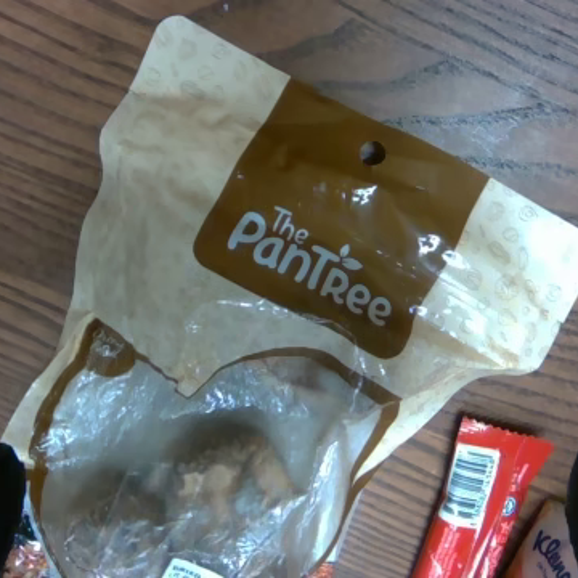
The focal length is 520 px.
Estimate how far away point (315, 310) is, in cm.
15.4
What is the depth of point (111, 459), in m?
0.19
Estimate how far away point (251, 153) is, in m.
0.16
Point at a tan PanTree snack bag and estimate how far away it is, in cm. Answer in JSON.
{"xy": [321, 275], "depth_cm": 15.4}
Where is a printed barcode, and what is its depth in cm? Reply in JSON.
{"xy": [474, 464], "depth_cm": 18.9}
